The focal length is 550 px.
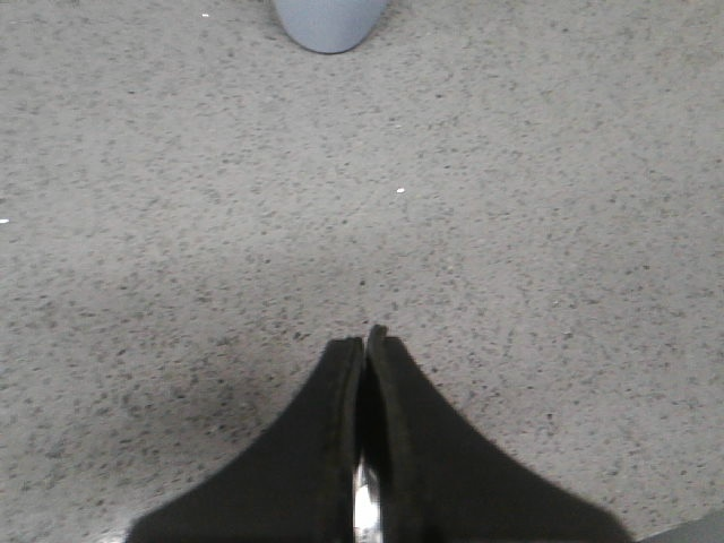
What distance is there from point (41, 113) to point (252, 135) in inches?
4.03

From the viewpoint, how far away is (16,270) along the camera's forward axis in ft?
0.826

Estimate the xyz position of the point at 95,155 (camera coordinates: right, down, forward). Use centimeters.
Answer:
(-13.1, -4.4, 27.4)

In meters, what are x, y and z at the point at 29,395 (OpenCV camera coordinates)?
(-0.141, 0.063, 0.238)

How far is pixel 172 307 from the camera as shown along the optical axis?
10.14 inches

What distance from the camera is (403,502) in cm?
6.5

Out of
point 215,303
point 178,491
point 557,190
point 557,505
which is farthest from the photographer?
point 557,190

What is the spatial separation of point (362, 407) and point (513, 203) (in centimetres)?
21.7

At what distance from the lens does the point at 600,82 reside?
0.335 metres

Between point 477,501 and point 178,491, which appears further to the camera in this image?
point 178,491

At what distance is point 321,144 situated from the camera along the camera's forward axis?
29.5cm

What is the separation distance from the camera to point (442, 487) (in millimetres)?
66

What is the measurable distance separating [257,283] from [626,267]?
195 millimetres

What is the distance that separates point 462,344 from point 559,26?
8.16 inches

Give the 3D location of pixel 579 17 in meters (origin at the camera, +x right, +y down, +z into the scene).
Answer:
(0.134, -0.141, 0.346)

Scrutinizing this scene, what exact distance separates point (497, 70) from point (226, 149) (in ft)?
0.535

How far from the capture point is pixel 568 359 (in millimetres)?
280

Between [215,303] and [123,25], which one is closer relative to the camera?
[215,303]

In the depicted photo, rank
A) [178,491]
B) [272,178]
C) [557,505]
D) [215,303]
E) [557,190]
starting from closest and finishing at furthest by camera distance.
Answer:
[557,505] < [178,491] < [215,303] < [272,178] < [557,190]

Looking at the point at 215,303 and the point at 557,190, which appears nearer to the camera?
the point at 215,303

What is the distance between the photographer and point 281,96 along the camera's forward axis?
0.300 metres

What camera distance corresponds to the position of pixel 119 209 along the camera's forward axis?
0.267 m
